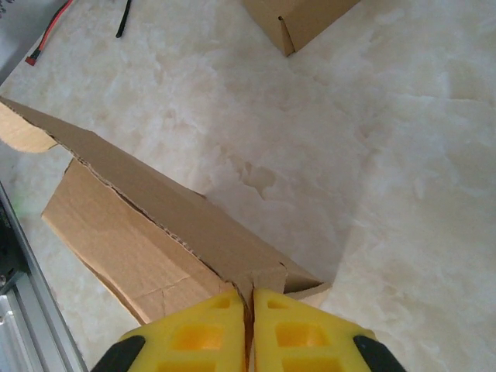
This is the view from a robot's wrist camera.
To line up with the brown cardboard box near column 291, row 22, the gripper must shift right.
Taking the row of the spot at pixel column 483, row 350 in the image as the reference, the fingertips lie above it.
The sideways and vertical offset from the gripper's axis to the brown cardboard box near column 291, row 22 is 2 inches to the right and 4 inches up.
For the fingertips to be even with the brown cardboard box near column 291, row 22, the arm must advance 10 inches.
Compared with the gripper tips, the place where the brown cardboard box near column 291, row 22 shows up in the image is higher.
